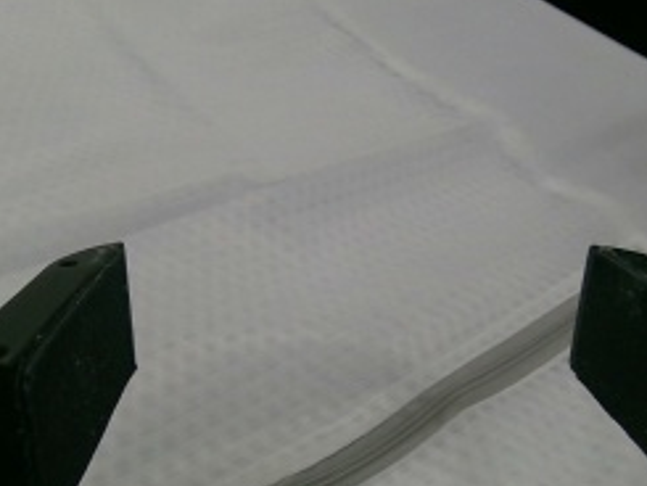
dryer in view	no
distant one of the zipper seen at <371, 447>, the point at <444, 170>	the point at <444, 170>
